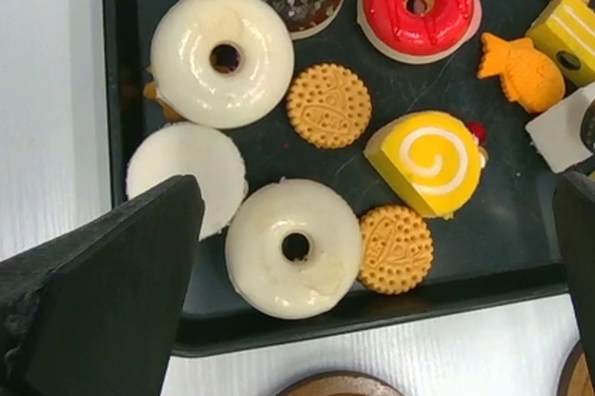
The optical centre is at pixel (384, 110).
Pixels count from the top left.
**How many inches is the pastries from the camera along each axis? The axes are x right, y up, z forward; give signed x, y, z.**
(-1.2, 0.1, 13.6)

